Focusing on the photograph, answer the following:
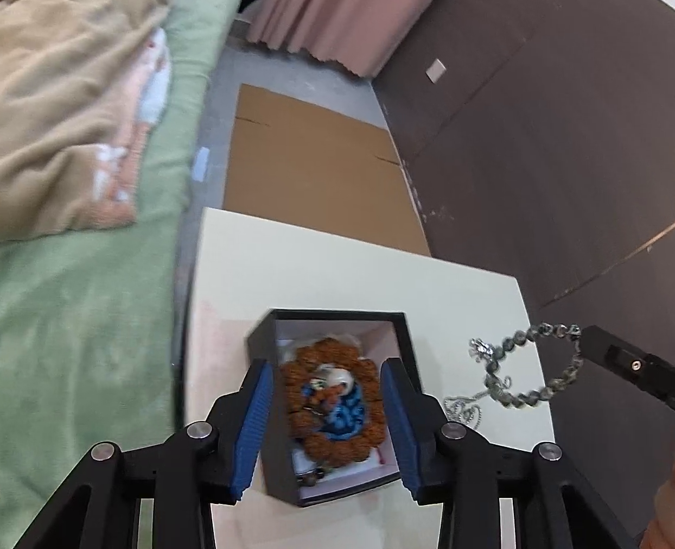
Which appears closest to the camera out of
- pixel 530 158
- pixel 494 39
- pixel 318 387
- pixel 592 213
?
pixel 318 387

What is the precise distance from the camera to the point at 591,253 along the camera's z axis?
61.5cm

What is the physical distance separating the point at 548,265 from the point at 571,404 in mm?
346

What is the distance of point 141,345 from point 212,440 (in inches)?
6.51

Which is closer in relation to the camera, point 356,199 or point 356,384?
point 356,384

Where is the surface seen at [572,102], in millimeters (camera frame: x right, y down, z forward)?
(639, -463, 647)

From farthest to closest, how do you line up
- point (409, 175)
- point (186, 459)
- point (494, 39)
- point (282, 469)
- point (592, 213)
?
point (409, 175) → point (494, 39) → point (592, 213) → point (282, 469) → point (186, 459)

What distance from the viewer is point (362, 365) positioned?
0.24 metres

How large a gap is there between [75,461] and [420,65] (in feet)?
5.26

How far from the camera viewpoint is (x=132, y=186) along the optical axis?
0.24m

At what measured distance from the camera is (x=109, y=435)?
6.10 inches

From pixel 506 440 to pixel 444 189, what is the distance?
929 mm

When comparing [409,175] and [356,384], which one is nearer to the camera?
[356,384]

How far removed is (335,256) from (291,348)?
0.370 ft

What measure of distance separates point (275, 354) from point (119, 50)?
36.6cm

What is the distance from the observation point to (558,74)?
0.68 m

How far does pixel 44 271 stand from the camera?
0.17 m

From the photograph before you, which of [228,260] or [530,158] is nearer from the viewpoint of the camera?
[228,260]

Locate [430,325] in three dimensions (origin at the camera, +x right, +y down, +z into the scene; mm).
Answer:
(96, 51, 332)

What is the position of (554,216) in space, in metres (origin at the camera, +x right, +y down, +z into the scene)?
(0.553, -0.148, 0.714)

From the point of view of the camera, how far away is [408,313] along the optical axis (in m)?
0.32

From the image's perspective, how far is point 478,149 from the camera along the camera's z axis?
0.96 meters

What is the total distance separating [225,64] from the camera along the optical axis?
1.11 m
